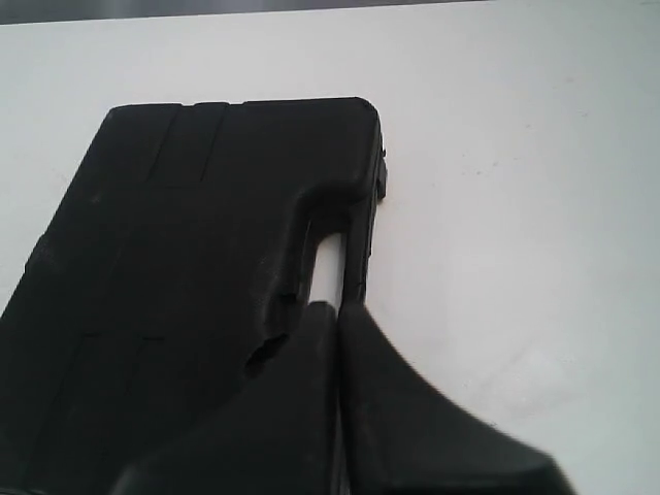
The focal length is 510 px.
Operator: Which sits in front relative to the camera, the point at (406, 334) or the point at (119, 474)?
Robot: the point at (119, 474)
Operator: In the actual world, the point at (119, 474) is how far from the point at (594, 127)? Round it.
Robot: 41 cm
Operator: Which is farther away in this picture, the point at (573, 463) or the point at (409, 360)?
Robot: the point at (409, 360)
